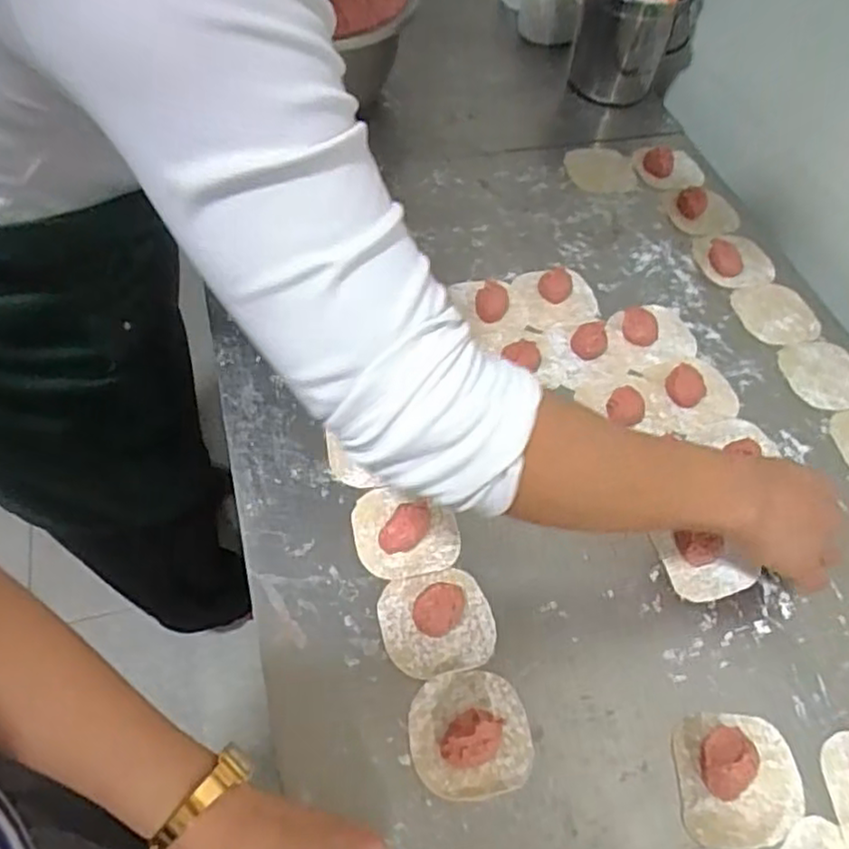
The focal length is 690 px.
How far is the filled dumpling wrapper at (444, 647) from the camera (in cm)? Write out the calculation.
Edges: (381, 636), (492, 612)
Actual size ≈ 7.9 cm
Apparent size = √((492 - 381)² + (636 - 612)²) = 114 px
Distance = focal length · actual size / apparent size = 690 · 7.9 / 114 = 47.8 cm
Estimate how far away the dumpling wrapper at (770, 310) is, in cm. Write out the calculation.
Edges: (736, 314), (814, 314)
Actual size ≈ 7.9 cm
Apparent size = 814 - 736 = 78 px
Distance = focal length · actual size / apparent size = 690 · 7.9 / 78 = 69.9 cm
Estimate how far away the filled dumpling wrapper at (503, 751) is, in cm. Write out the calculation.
Edges: (470, 671), (470, 802)
Actual size ≈ 8.4 cm
Apparent size = 802 - 671 = 131 px
Distance = focal length · actual size / apparent size = 690 · 8.4 / 131 = 44.2 cm
